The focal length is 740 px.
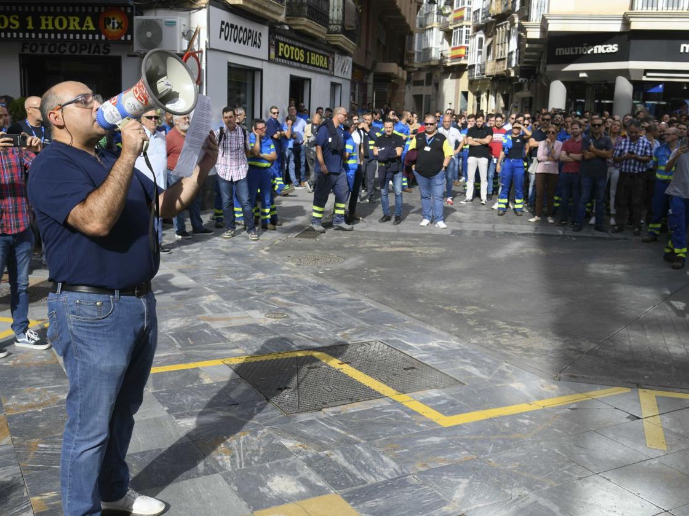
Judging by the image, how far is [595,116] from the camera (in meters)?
13.8

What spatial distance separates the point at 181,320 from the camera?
707 cm

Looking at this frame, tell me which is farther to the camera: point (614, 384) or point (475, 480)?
point (614, 384)

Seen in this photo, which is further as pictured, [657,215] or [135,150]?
[657,215]

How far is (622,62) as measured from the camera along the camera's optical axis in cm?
2518

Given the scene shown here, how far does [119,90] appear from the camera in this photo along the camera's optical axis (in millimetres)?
15558

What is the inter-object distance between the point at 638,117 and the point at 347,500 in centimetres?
1400

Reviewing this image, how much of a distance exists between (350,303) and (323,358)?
1.88 meters

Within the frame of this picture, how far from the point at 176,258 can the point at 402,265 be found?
3.11 m

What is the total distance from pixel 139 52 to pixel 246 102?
4.15m

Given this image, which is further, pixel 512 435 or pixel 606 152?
pixel 606 152

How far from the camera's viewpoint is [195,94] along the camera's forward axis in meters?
3.19

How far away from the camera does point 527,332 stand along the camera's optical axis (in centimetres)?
721

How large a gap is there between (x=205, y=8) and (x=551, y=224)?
316 inches

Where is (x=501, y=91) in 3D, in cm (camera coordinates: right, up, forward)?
(1056, 1122, 4947)

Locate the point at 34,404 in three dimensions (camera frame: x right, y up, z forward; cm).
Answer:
(-208, -98, 491)

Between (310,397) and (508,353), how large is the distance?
2.12 m

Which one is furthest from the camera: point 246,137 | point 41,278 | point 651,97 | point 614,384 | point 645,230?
point 651,97

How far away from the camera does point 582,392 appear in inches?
219

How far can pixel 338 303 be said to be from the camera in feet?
26.1

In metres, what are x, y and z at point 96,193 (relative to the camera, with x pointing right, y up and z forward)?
(-0.98, 0.25, 2.89)

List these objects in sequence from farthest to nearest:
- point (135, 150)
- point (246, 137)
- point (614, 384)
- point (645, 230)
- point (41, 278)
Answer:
point (645, 230) → point (246, 137) → point (41, 278) → point (614, 384) → point (135, 150)

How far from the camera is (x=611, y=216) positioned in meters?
14.1
